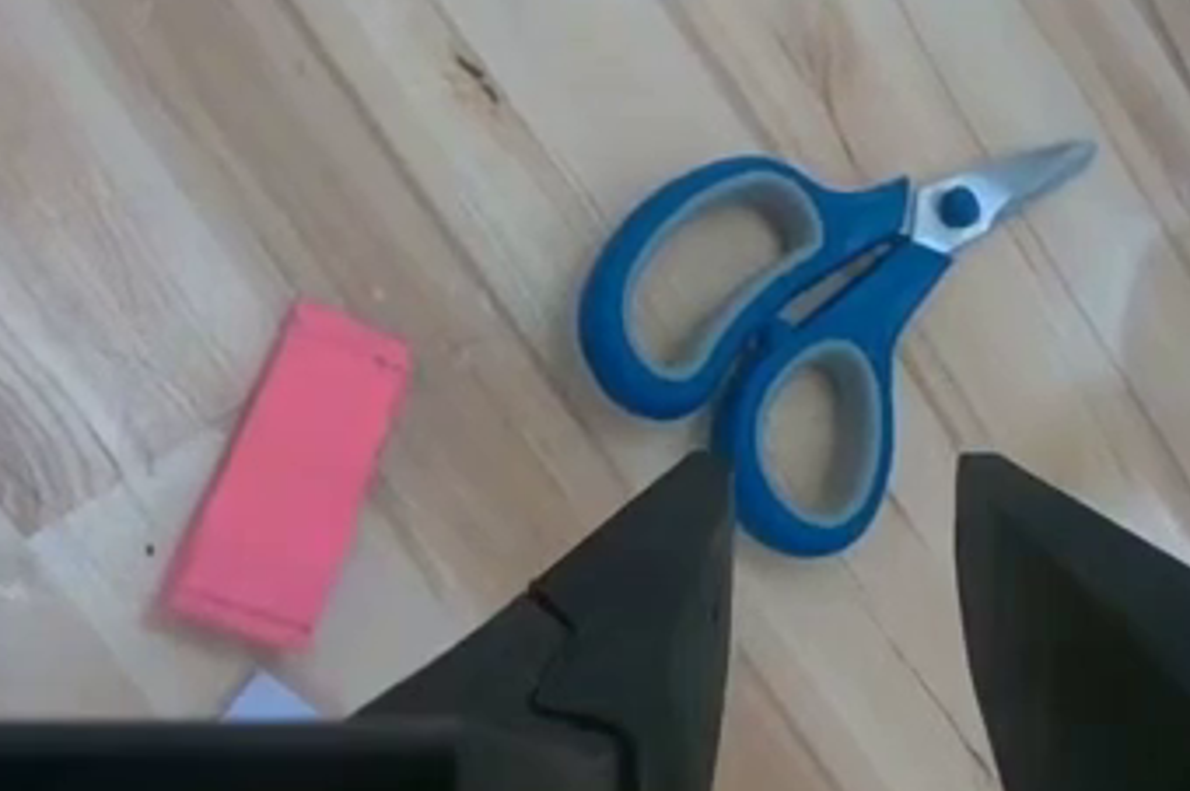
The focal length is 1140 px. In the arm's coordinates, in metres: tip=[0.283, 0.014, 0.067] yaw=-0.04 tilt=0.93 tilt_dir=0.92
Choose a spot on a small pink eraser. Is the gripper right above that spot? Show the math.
Small pink eraser: at (271, 530)
Where the gripper would land: (456, 575)
Error right in the picture ≈ -0.030 m
Error up in the picture ≈ 0.004 m
Picture right, in the arm's axes = (cos(yaw), sin(yaw)) = (cos(-0.04), sin(-0.04)) = (0.999, -0.040)
Picture up, in the arm's axes = (-sin(yaw), cos(yaw)) = (0.040, 0.999)
Move = error right × picture right + error up × picture up = -0.030 × (0.999, -0.040) + 0.004 × (0.040, 0.999) = (-0.030, 0.005) m
Goal = tip + move = (0.283, 0.014) + (-0.030, 0.005) = (0.253, 0.019) m
Distance to move = √((-0.030)² + 0.005²) = 0.030 m
Lined up (within 0.02 m)? 0.030 ≥ 0.02, so no
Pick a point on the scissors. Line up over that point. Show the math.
Scissors: at (901, 222)
Where the gripper would land: (456, 575)
Error right in the picture ≈ 0.097 m
Error up in the picture ≈ 0.085 m
Picture right, in the arm's axes = (cos(yaw), sin(yaw)) = (cos(-0.04), sin(-0.04)) = (0.999, -0.040)
Picture up, in the arm's axes = (-sin(yaw), cos(yaw)) = (0.040, 0.999)
Move = error right × picture right + error up × picture up = 0.097 × (0.999, -0.040) + 0.085 × (0.040, 0.999) = (0.100, 0.081) m
Goal = tip + move = (0.283, 0.014) + (0.100, 0.081) = (0.383, 0.095) m
Distance to move = √(0.100² + 0.081²) = 0.129 m
Already lined up (within 0.02 m)? 0.129 ≥ 0.02, so no
